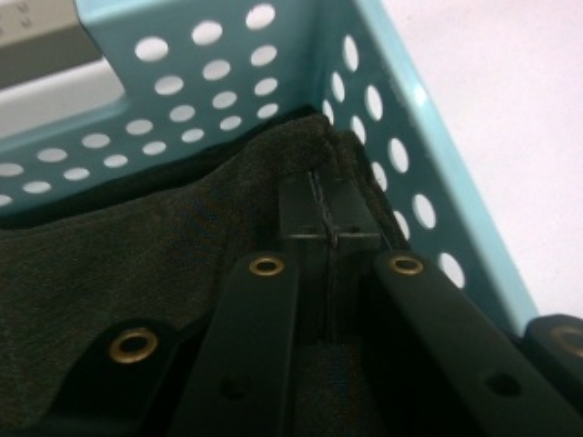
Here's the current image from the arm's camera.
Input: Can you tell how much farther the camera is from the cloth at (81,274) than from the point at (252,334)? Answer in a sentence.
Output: Depth difference is 0.087 m.
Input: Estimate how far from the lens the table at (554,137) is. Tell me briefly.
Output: Roughly 0.180 m.
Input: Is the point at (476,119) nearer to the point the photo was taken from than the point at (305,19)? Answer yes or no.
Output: no
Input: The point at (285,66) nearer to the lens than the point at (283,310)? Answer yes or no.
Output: no
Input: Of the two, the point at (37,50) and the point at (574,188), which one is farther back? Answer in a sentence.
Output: The point at (574,188) lies farther out.
